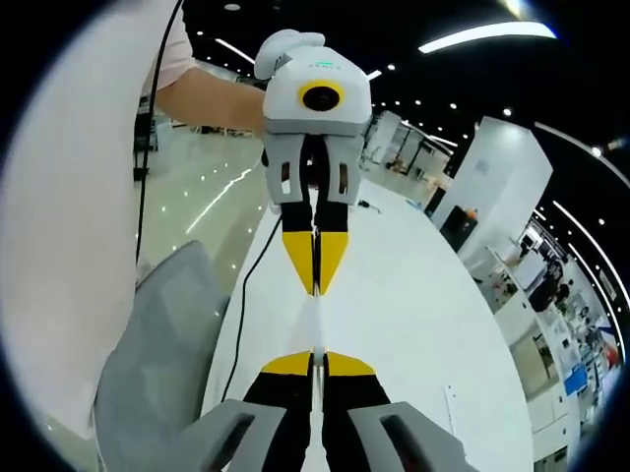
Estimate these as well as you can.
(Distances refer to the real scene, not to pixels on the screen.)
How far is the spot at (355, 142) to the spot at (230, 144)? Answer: 567.7 centimeters.
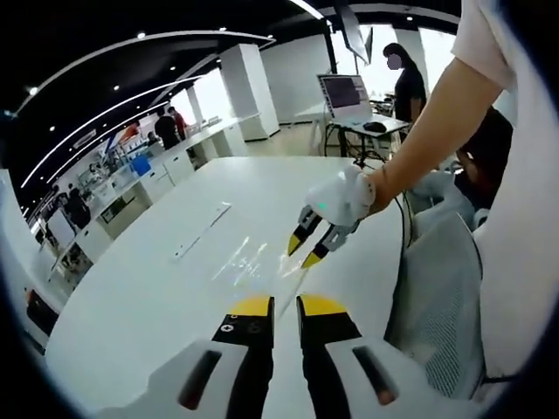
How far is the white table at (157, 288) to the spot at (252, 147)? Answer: 384.1 centimeters.
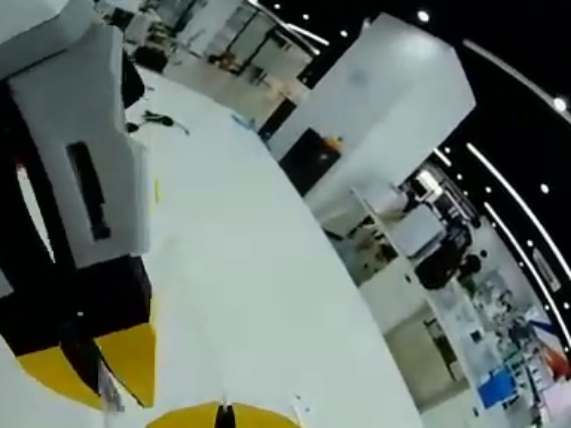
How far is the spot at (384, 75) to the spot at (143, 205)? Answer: 317.0 centimeters.
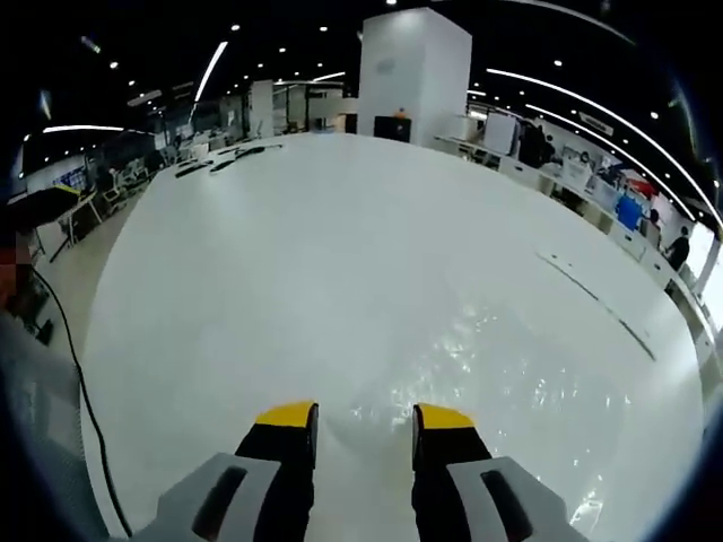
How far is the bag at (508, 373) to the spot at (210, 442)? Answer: 20.8 centimeters.
